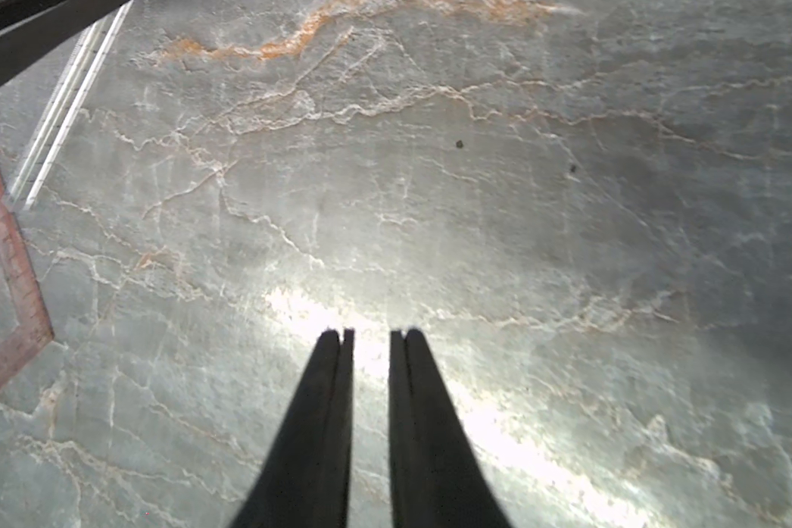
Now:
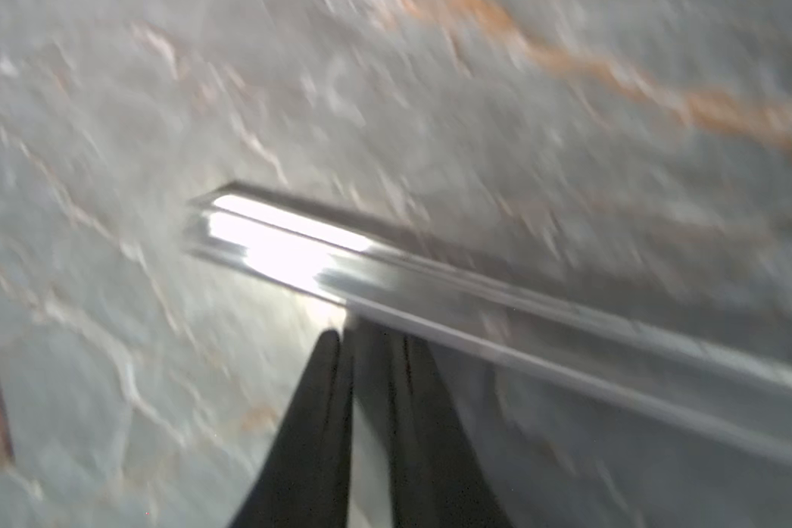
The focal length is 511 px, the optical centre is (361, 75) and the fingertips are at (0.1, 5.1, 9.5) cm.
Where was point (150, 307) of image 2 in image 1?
[97, 232]
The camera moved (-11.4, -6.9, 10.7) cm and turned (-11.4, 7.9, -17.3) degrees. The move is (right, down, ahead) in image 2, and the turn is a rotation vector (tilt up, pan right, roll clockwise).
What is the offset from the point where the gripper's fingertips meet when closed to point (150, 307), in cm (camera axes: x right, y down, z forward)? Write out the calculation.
Same point in image 1: (97, 232)
Lens distortion: small
Without the rotation = (97, 232) rotated by (11.4, -7.9, 17.3) degrees = (-13, 36)
Disparity in y = 36 - 307 = -271 px
Pixels from centre = 36 - 75 = -39 px
Depth = (focal length × move down - pixels from centre × move ahead) / disparity = (511 × (-6.9) - (-39) × 10.7) / (-271) = (-3525.9 - (-417.3)) / (-271) = -3108.6 / (-271) = 11.5 cm
Right of the camera ≈ -4.8 cm
Down from the camera ≈ 4.9 cm
Offset = (right, down, depth) - fingertips = (-4.8, 4.9, 11.5) - (0.1, 5.1, 9.5) = (-4.9, -0.2, 2.0) cm
Between the fingers? no
